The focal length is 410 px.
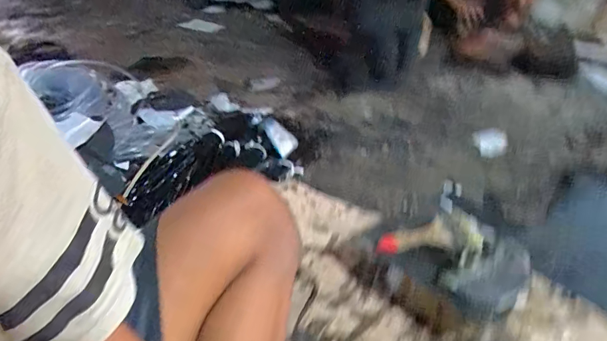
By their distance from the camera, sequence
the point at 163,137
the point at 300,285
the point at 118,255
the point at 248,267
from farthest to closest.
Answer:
the point at 163,137 > the point at 300,285 > the point at 248,267 > the point at 118,255

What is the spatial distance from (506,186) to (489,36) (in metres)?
1.165

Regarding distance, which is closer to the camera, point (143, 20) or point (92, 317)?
point (92, 317)

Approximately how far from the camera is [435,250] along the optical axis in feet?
2.167

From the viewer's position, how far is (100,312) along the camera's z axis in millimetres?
273

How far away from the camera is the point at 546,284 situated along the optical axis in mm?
724

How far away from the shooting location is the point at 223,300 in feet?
1.371

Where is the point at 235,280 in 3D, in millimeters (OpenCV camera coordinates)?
(-71, 114, 421)

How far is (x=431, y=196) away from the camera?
1.050 m

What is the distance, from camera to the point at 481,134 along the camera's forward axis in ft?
3.750

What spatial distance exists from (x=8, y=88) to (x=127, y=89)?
117.4cm

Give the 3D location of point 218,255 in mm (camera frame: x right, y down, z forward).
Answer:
(-90, 90, 431)

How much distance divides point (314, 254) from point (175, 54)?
1.241 m

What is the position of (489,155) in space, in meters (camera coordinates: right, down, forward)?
(0.521, -0.042, 1.136)

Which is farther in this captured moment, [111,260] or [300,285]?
[300,285]

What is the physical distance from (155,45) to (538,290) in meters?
1.635

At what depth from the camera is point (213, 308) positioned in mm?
417

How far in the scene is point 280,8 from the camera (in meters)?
1.776

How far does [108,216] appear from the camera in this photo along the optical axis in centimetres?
29.4

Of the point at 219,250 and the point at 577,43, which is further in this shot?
the point at 577,43

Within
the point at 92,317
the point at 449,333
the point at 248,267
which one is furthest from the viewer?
the point at 449,333

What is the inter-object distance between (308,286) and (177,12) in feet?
5.624

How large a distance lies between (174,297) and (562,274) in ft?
2.232
